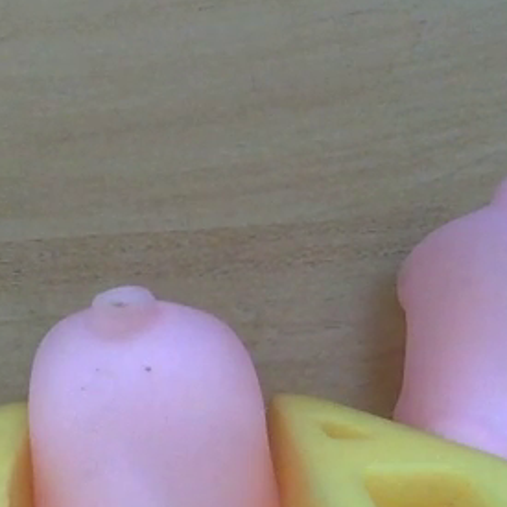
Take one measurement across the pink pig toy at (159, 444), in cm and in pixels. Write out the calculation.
Physical span ≈ 2.7 cm
Edges: (32, 448), (268, 442)
Span in pixels = sqrt((268 - 32)^2 + (448 - 442)^2) = 236 px
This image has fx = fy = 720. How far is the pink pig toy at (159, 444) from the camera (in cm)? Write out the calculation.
Depth = focal length * physical span / span in pixels = 720 * 2.7 / 236 = 8.2 cm
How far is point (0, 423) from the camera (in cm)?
8.4
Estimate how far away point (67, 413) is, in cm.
8.1
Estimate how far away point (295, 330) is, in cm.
11.1
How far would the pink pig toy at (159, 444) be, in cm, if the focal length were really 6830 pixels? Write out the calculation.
Depth = focal length * physical span / span in pixels = 6830 * 2.7 / 236 = 78.1 cm
